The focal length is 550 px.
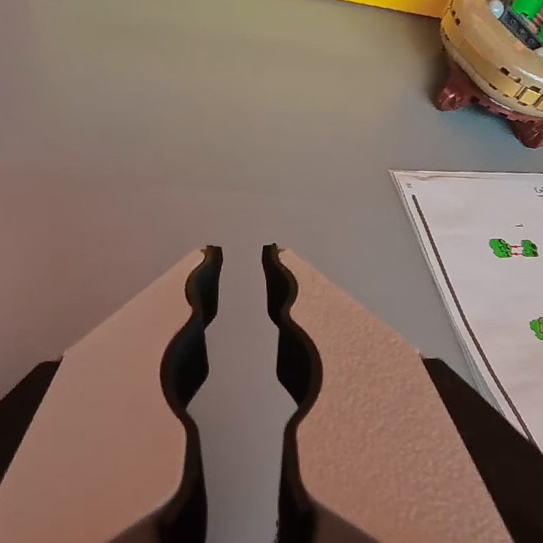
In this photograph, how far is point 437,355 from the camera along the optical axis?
0.807ft

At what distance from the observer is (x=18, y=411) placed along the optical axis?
0.271 feet

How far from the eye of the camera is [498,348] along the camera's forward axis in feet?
0.837

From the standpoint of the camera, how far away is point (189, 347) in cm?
10.1

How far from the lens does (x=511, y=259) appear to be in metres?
0.292

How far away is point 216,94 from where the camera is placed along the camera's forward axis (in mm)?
297

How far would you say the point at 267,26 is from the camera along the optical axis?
0.344 metres

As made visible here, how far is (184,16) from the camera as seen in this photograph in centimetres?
32.5

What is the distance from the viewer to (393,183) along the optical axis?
299 millimetres

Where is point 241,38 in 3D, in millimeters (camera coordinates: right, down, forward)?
(-19, -136, 330)
